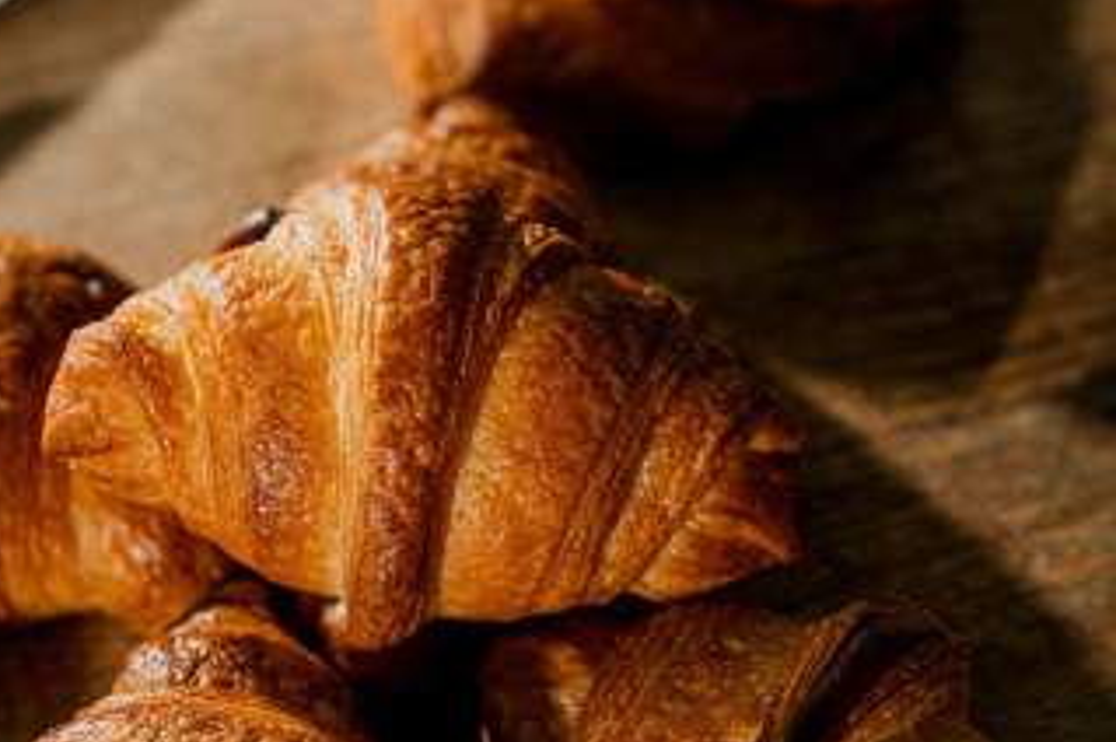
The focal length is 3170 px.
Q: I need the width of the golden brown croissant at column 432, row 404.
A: 9.1 cm.
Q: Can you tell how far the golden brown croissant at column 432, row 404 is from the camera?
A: 51.8 cm.
